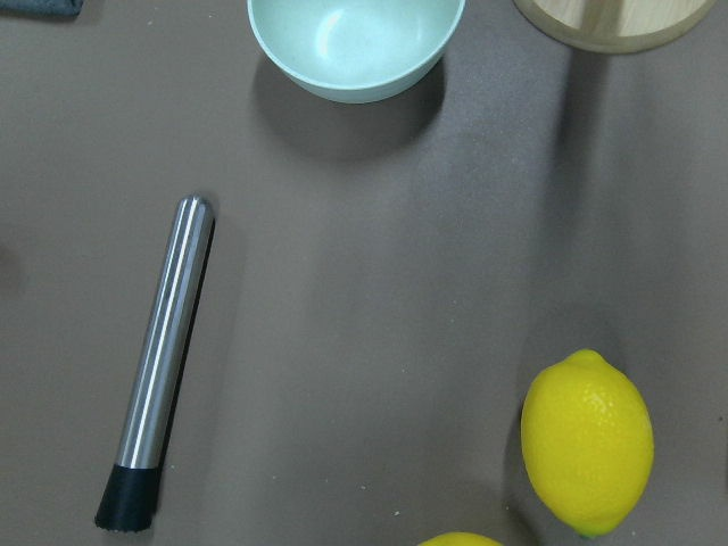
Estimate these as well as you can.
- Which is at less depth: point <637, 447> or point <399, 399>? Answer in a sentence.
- Point <637, 447> is the nearer one.
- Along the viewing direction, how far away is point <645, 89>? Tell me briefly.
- 348 mm.
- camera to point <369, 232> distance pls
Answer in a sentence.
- That's 348 mm.
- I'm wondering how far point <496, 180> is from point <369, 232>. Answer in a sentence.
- The distance is about 91 mm.
